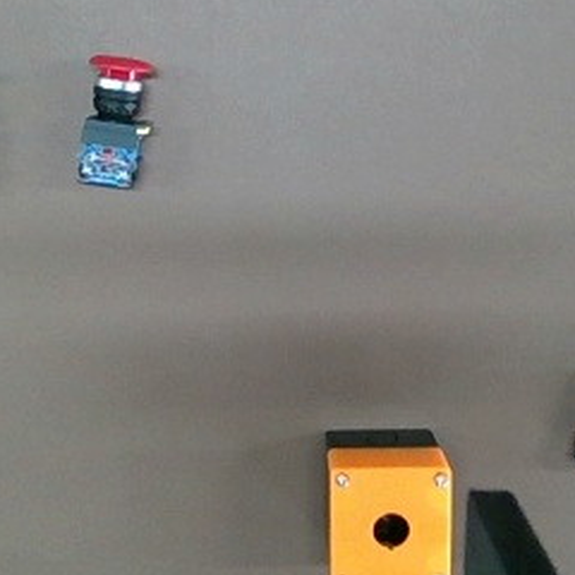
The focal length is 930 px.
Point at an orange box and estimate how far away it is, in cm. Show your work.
Pixel: (389, 477)
Opposite edges: (328, 512), (451, 509)
Apparent size = √((451 − 328)² + (512 − 509)²) = 123 px
True size ≈ 7.3 cm
Depth = focal length × true size / apparent size = 930 × 7.3 / 123 = 55.2 cm
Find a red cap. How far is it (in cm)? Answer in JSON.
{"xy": [111, 65], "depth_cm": 55.6}
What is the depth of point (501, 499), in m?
0.139
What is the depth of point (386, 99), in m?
0.587
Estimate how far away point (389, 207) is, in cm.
59.4
